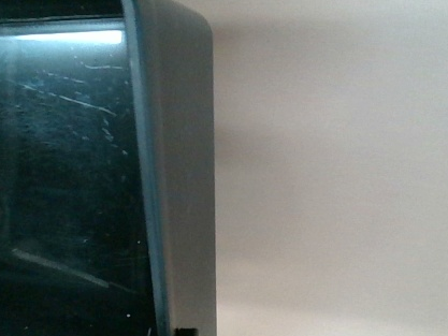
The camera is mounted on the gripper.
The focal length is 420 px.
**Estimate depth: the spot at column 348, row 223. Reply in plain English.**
Roughly 37.2 cm.

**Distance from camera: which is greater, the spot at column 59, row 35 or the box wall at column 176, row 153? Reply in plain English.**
The spot at column 59, row 35, by depth.

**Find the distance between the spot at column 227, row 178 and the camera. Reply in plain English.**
About 37.4 cm.

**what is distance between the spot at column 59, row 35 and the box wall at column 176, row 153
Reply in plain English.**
It comes to 11.8 cm.

